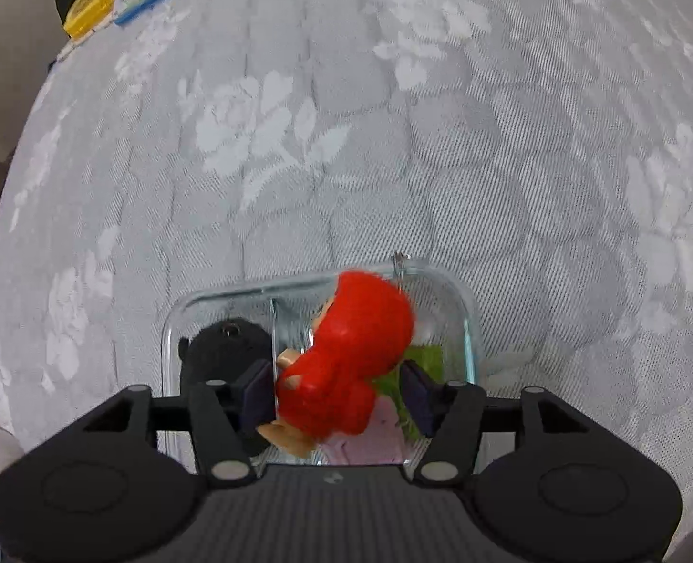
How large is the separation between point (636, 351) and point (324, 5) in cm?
47.2

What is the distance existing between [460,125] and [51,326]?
1.602 feet

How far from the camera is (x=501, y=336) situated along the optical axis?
222 millimetres

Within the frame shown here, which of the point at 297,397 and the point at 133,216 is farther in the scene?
the point at 133,216

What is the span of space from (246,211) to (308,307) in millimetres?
104

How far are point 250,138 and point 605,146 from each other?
1.055 feet

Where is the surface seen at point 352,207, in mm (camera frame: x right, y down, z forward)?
(4, -56, 265)

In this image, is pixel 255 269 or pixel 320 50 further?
pixel 320 50

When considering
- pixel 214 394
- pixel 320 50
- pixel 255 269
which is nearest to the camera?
pixel 214 394

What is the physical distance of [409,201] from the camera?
0.256 m

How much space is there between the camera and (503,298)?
0.743 ft

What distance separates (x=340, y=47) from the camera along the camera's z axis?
306 mm

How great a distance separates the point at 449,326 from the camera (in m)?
0.231

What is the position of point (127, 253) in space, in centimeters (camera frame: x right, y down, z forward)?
(-21.9, -2.9, 30.5)

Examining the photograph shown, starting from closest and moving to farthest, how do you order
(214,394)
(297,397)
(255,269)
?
(214,394), (297,397), (255,269)

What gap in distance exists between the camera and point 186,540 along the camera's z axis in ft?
0.125

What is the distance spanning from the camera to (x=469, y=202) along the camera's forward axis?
0.245m

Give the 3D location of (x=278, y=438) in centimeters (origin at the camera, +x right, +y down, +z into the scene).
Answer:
(-2.8, 6.6, 13.7)

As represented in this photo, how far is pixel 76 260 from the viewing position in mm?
324

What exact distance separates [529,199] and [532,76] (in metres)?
0.135

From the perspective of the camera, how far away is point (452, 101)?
0.873 feet

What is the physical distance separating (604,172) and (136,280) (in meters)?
0.429

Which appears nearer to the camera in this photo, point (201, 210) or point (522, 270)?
point (522, 270)
